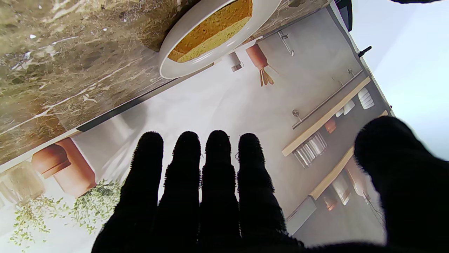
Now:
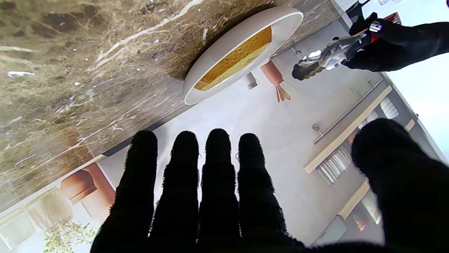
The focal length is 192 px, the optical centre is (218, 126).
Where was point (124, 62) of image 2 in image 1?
[86, 17]
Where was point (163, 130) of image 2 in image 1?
[143, 107]
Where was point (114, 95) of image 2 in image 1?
[80, 58]
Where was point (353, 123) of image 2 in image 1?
[331, 110]
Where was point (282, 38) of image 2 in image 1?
[263, 15]
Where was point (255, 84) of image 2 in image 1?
[239, 66]
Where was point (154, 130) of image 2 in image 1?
[134, 107]
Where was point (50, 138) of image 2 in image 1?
[10, 100]
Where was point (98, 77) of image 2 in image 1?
[58, 32]
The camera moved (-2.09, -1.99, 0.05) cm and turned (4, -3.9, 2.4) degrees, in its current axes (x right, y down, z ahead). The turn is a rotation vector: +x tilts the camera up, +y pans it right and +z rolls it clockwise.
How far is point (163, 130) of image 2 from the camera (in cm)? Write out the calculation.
Match in image 1: (143, 107)
Lens distortion: small
Without the rotation = (143, 107) rotated by (-4, 3.9, -2.4) degrees = (158, 124)
Disparity in y = 124 - 130 = -6 px, too small to triangulate
Depth ~ 65.6 cm
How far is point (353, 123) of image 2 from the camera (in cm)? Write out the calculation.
Match in image 1: (331, 110)
Lens distortion: small
Without the rotation = (331, 110) rotated by (-4, 3.9, -2.4) degrees = (348, 118)
Disparity in x = 348 - 353 = -5 px, too small to triangulate
Depth ~ 84.0 cm
